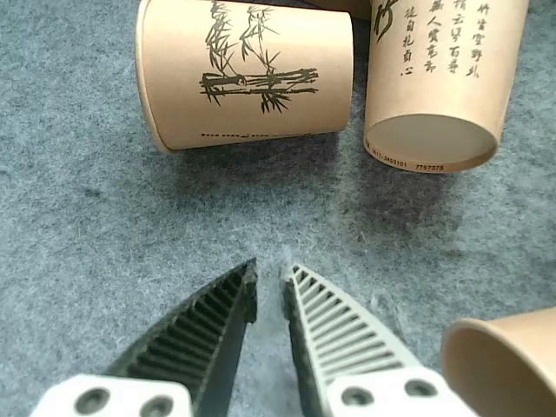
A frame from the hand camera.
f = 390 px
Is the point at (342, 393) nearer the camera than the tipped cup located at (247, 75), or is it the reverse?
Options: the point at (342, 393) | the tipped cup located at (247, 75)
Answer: the point at (342, 393)
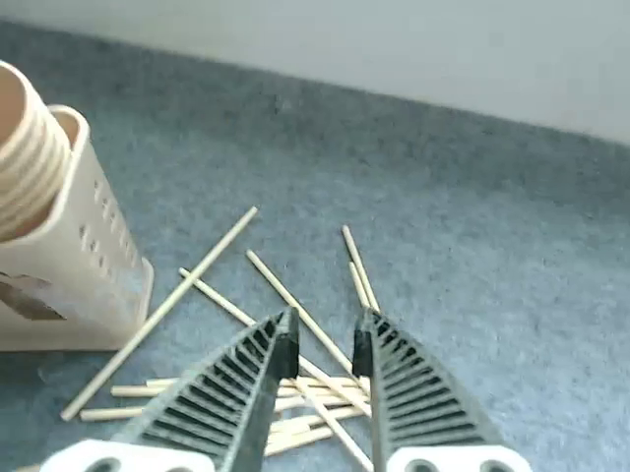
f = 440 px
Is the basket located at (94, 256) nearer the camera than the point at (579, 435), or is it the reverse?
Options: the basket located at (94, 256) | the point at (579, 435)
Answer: the basket located at (94, 256)
